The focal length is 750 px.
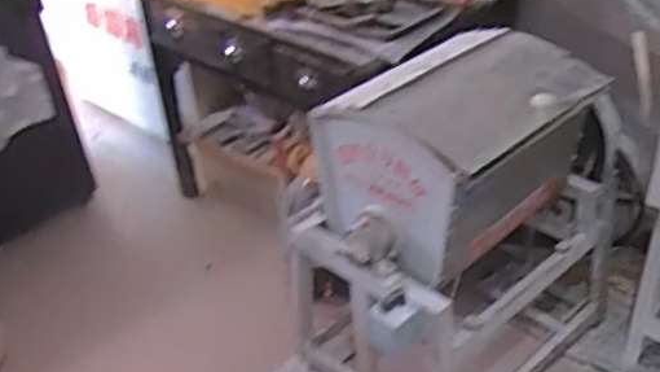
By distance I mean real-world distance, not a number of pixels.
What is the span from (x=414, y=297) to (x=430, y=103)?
40.0cm

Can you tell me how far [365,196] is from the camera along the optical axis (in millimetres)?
1703

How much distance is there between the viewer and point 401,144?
4.906ft

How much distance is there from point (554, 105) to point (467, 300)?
34.27 inches

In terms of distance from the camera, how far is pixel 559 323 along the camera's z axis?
2.111m

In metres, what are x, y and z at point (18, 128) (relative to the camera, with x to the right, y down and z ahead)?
(-1.032, -0.182, 2.568)

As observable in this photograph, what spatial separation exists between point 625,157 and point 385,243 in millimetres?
766

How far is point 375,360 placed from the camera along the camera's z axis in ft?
6.278

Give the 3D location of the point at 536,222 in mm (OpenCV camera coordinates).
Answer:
(596, 106, 2124)

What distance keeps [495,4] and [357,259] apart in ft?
3.337

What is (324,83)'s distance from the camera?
80.49 inches

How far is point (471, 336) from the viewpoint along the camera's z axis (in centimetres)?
167.2

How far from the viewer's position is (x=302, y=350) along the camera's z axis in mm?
2108

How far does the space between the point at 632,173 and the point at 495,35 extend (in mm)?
532

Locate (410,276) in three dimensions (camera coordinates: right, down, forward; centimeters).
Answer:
(18.0, 20.1, 162.6)

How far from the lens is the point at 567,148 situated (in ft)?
5.733

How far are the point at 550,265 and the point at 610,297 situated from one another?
0.557 m

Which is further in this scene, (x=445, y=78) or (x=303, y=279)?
(x=303, y=279)

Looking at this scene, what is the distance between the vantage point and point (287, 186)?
227.9 centimetres
